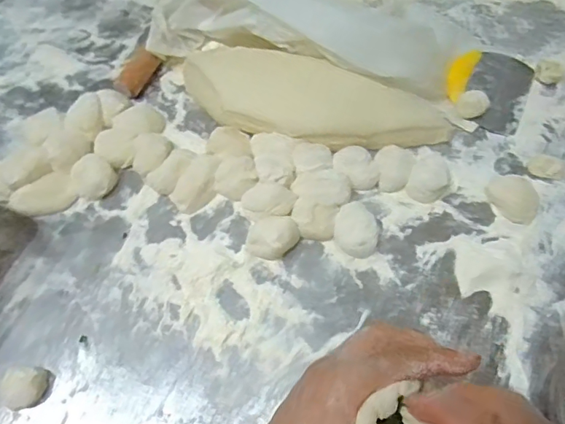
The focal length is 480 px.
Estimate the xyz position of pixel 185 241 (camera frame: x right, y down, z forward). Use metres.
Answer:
(-0.115, 0.036, 0.585)

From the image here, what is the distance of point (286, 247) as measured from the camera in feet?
1.863

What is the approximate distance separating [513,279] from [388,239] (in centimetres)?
14.8

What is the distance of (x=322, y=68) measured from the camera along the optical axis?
2.112 ft

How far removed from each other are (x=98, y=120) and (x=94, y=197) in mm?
112

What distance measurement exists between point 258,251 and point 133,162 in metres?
0.209

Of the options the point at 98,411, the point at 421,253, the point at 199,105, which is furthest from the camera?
the point at 199,105

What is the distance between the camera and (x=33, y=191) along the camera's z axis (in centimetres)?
60.7

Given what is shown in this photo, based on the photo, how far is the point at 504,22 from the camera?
2.470ft

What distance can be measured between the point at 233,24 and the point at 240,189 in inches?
10.30

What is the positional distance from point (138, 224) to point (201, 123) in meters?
0.172

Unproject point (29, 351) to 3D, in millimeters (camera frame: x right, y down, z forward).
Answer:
(-273, 151, 533)

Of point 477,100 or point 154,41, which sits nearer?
point 477,100

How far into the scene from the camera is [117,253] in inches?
22.97

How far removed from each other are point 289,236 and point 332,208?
0.061 metres

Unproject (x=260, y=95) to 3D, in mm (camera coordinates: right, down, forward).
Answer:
(-27, -155, 645)

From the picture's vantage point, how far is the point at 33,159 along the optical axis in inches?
24.39

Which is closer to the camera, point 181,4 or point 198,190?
point 198,190

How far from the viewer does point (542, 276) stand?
53.3cm

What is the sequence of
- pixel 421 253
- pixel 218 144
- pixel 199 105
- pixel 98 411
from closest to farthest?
pixel 98 411
pixel 421 253
pixel 218 144
pixel 199 105

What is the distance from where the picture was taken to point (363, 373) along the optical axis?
0.250m

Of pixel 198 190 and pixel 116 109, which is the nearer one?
pixel 198 190

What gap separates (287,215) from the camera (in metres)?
0.571
